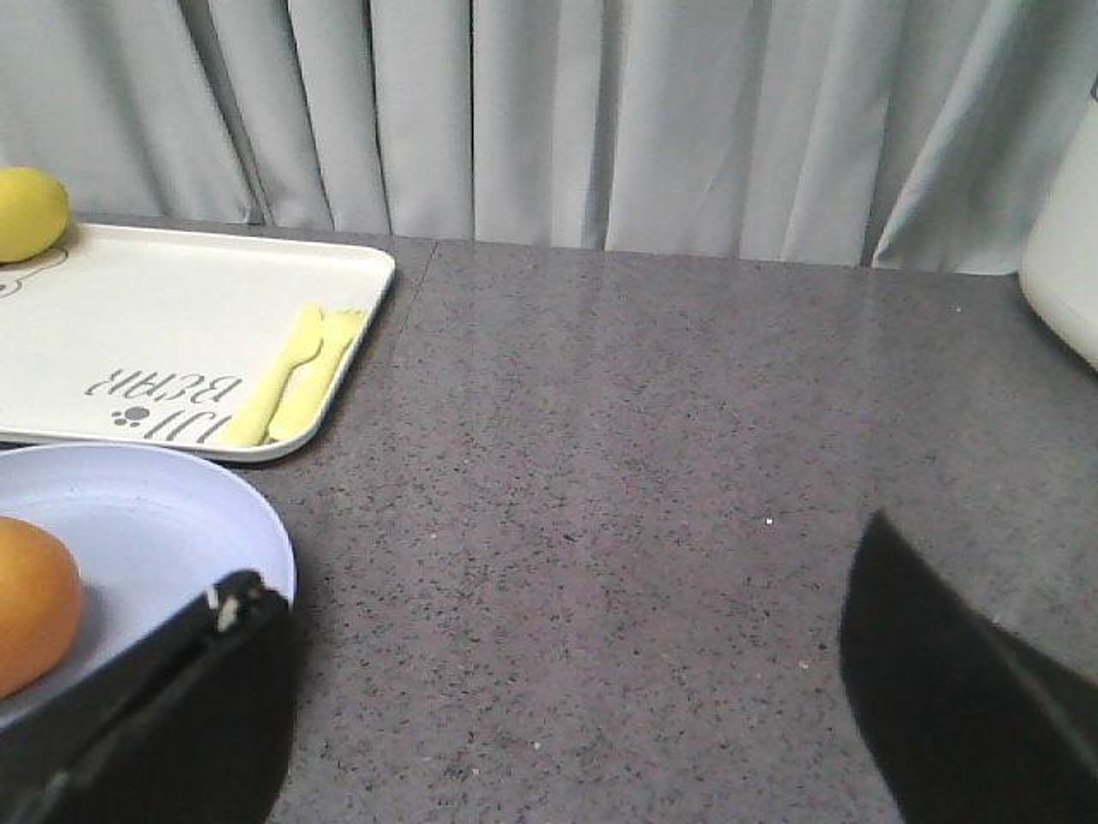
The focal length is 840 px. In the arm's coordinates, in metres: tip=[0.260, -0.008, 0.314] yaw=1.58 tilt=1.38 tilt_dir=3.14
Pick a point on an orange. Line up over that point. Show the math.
Orange: pixel (31, 601)
Spot straight below the gripper: below the image
Gap right in the image ≈ -0.191 m
Gap up in the image ≈ 0.147 m
Image right, in the arm's axes = (cos(yaw), sin(yaw)) = (cos(1.58), sin(1.58)) = (-0.009, 1.000)
Image up, in the arm's axes = (-sin(yaw), cos(yaw)) = (-1.000, -0.009)
Move = gap right × image right + gap up × image up = -0.191 × (-0.009, 1.000) + 0.147 × (-1.000, -0.009) = (-0.145, -0.192) m
New position = tip + move = (0.260, -0.008) + (-0.145, -0.192) = (0.115, -0.200) m
Length of the move = √((-0.145)² + (-0.192)²) = 0.241 m
Already lined up (within 0.02 m)? 0.241 ≥ 0.02, so no
